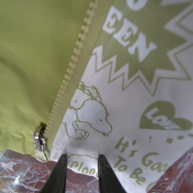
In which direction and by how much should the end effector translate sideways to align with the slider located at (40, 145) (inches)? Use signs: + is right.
-1.3
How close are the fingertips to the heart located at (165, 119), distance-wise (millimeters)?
72
